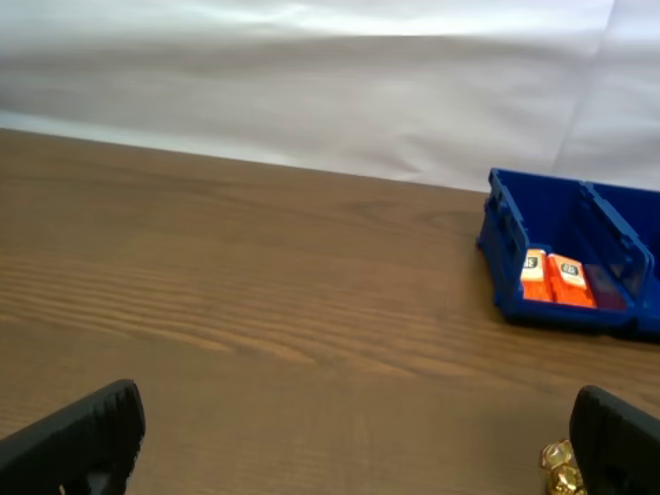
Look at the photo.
How far to the side of the end effector does the gold-wrapped candy at <560, 462> lie in cm?
Answer: Probably 11.8 cm right.
How far to the side of the end effector does the orange candies at <557, 279> lie in cm?
Answer: Probably 16.8 cm right.
From where this photo was taken, how far away is the orange candies at <557, 279> in cm?
Answer: Somewhere near 39.3 cm.
What's the depth to the gold-wrapped candy at <560, 462> in cm?
Answer: Roughly 26.2 cm.
